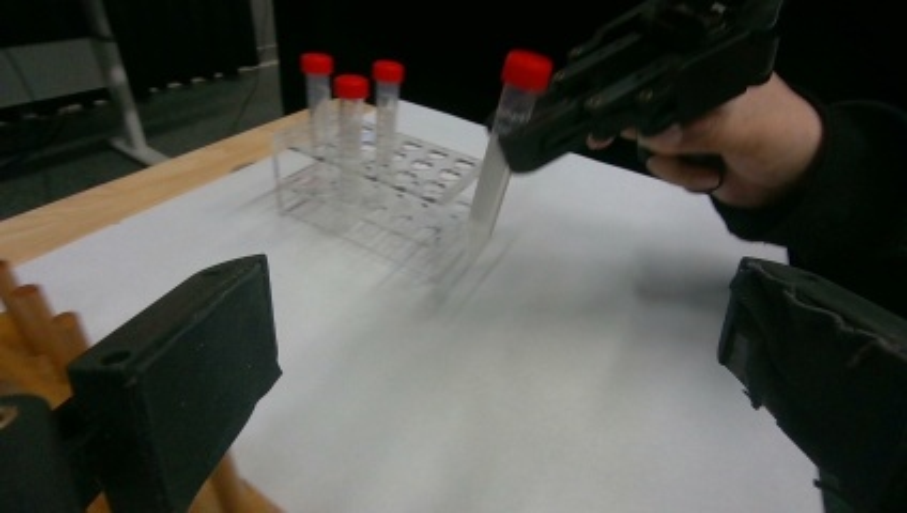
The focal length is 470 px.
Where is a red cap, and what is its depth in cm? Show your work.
Position in the image: (527, 65)
Edge pixels: (505, 63), (548, 76)
Size in pixels = √((548 − 505)² + (76 − 63)²) = 45 px
Actual size ≈ 2.0 cm
Distance = focal length × actual size ÷ size in pixels = 470 × 2.0 ÷ 45 = 20.9 cm
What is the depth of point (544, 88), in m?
0.22
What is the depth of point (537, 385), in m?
0.29
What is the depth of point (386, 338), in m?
0.30
